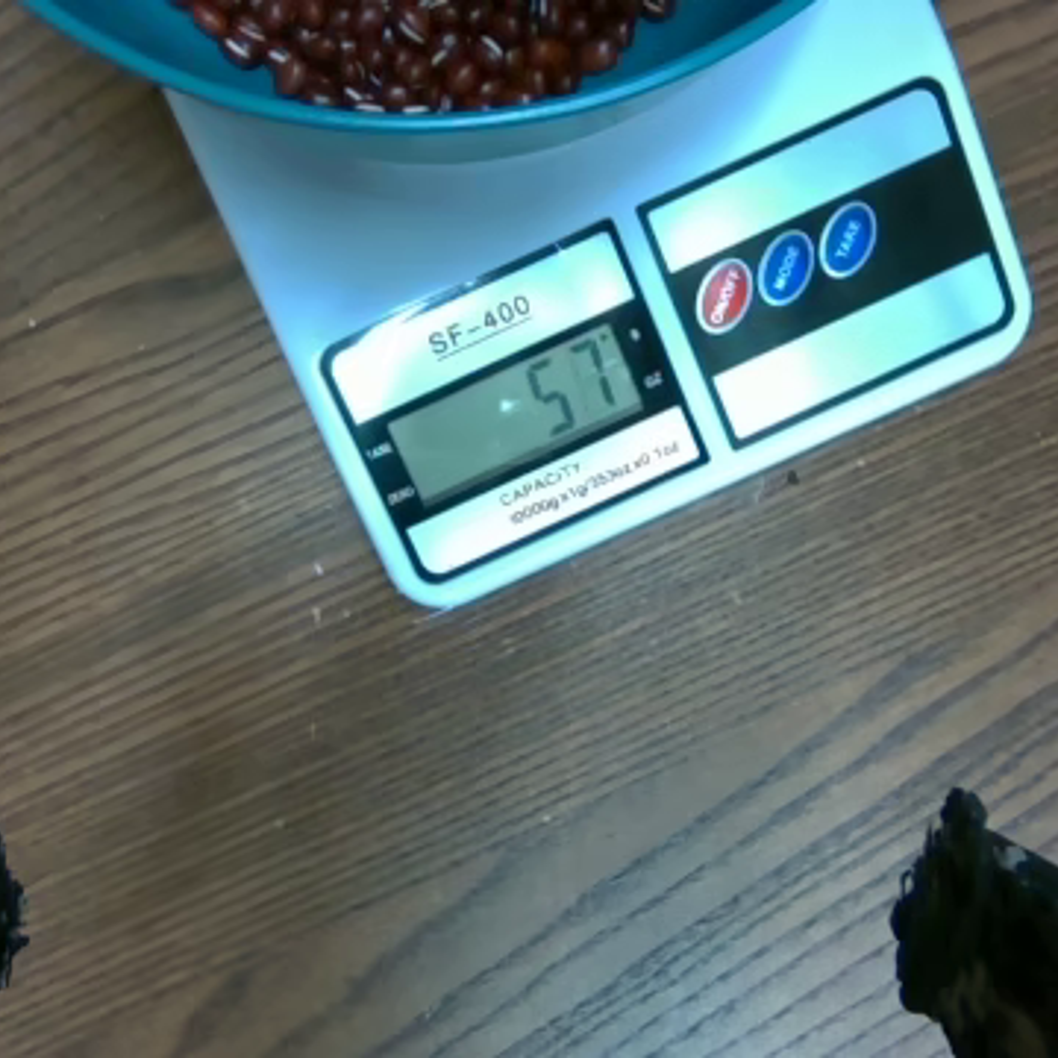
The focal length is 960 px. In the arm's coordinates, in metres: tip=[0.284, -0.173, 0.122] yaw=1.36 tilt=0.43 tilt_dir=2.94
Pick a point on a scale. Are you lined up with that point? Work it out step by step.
Scale: at (589, 321)
Where the gripper would land: (477, 660)
Gap right in the picture ≈ 0.023 m
Gap up in the picture ≈ 0.075 m
Picture right, in the arm's axes = (cos(yaw), sin(yaw)) = (cos(1.36), sin(1.36)) = (0.209, 0.978)
Picture up, in the arm's axes = (-sin(yaw), cos(yaw)) = (-0.978, 0.209)
Move = gap right × picture right + gap up × picture up = 0.023 × (0.209, 0.978) + 0.075 × (-0.978, 0.209) = (-0.069, 0.038) m
Goal = tip + move = (0.284, -0.173) + (-0.069, 0.038) = (0.215, -0.135) m
Distance to move = √((-0.069)² + 0.038²) = 0.079 m
Lined up (within 0.02 m)? 0.079 ≥ 0.02, so no
